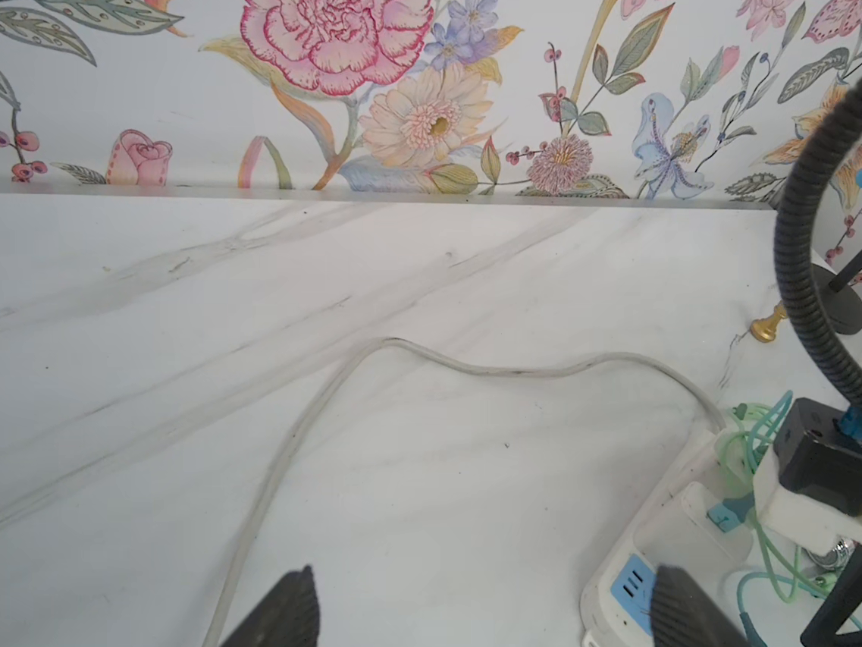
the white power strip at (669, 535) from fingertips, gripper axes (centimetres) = right by 11.2, down by 17.0 and forward by 16.0
